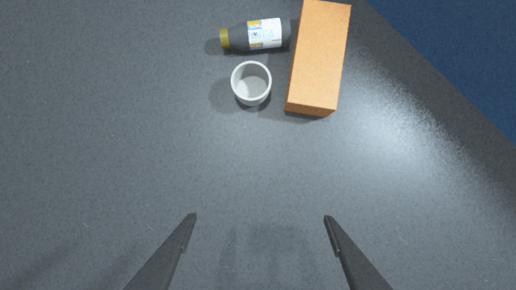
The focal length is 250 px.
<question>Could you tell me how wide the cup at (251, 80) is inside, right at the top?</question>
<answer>2.1 inches</answer>
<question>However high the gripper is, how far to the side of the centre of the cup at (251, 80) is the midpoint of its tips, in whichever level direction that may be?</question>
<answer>6.5 inches</answer>
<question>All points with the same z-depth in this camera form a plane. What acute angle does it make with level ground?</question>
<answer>5°</answer>
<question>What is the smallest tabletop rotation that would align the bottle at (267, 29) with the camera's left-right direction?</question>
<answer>6°</answer>
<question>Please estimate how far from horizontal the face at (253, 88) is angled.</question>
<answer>0°</answer>
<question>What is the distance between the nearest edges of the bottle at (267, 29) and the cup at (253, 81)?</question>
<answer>1.3 inches</answer>
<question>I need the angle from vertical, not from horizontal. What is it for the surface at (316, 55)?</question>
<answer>90°</answer>
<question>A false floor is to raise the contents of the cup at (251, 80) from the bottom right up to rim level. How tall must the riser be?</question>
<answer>1.5 inches</answer>
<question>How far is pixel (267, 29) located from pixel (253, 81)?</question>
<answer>3.2 inches</answer>
